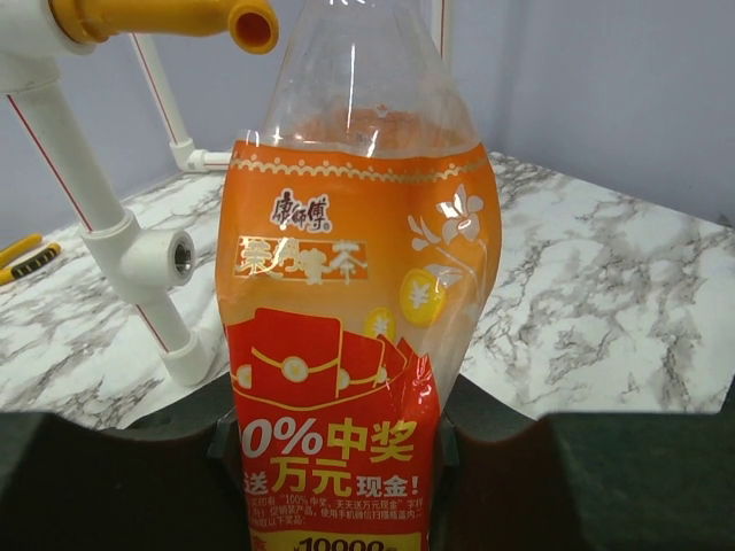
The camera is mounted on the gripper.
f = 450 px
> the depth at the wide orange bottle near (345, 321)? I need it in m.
0.073 meters
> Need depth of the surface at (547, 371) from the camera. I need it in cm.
39.3 centimeters
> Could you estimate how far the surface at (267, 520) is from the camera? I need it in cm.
7.9 centimeters
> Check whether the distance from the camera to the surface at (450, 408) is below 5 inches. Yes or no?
yes
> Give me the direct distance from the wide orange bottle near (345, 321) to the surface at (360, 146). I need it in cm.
3.2 centimeters
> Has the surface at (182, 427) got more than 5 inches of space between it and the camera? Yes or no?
no
